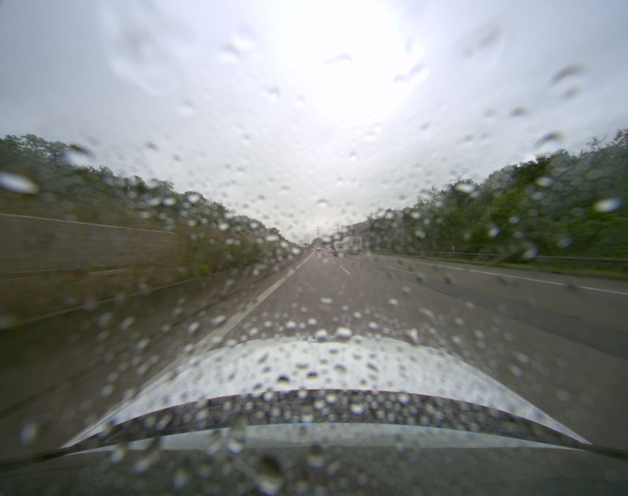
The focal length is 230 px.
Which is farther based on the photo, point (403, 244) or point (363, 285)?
point (403, 244)

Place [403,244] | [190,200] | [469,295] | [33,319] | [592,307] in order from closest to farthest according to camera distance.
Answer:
[33,319] → [592,307] → [469,295] → [403,244] → [190,200]

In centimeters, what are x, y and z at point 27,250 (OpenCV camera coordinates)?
(-420, 6, 339)

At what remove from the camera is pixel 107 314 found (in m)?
3.52

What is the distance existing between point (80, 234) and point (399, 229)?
80.8 meters

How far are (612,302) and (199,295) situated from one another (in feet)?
34.5

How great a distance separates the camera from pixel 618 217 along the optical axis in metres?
13.2

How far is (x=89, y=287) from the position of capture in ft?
12.4

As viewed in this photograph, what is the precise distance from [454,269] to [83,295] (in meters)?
17.0

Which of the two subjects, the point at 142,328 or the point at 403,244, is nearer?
the point at 142,328

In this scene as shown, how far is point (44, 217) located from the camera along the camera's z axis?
321 cm

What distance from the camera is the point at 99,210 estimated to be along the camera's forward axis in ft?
14.0

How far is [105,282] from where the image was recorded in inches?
167

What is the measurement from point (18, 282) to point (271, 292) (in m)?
5.78

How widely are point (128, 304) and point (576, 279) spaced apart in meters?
15.2

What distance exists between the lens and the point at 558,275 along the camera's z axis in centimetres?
1107

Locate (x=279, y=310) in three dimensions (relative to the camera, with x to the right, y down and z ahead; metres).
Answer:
(-0.99, 1.62, 6.04)

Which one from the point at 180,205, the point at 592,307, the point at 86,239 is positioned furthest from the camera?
the point at 180,205

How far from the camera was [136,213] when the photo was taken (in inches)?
198

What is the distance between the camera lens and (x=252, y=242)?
13.0m

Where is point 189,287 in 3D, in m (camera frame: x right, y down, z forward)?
(-3.11, 0.96, 5.67)

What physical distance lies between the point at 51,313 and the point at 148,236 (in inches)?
94.1

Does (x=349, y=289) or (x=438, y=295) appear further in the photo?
(x=349, y=289)
